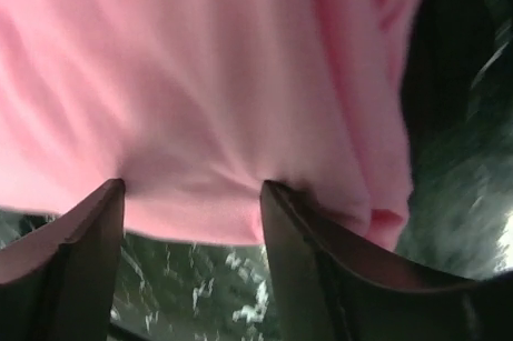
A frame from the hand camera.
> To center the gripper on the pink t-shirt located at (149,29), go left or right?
Left.
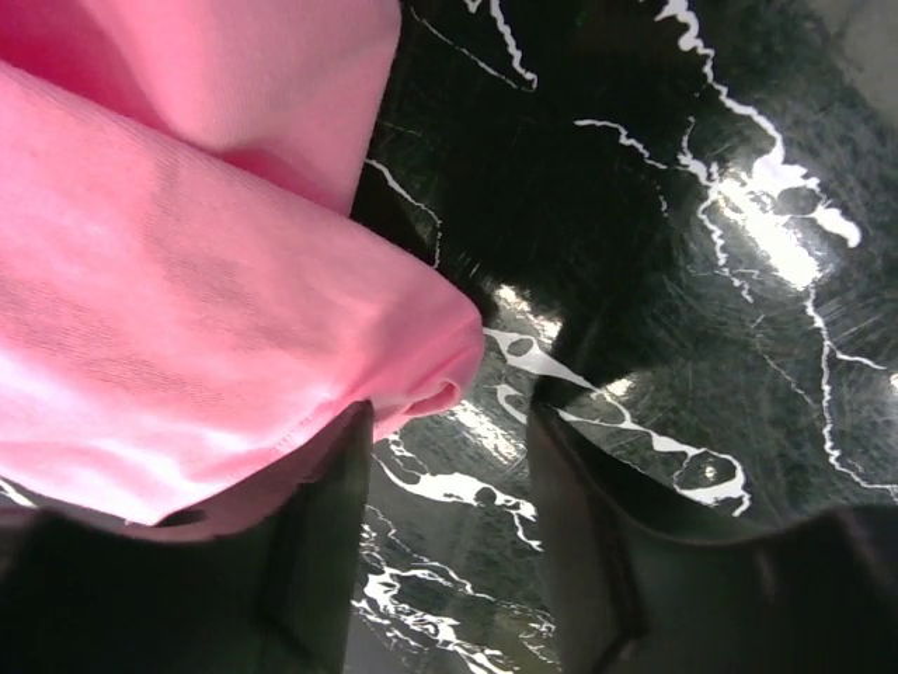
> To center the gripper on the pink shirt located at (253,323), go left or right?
Left.
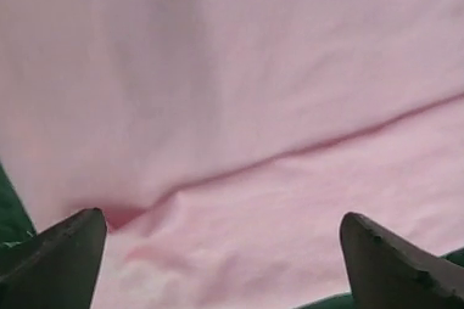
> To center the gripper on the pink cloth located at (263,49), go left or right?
Right.
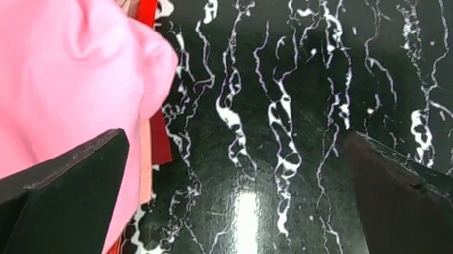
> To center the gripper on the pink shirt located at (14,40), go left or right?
Left.
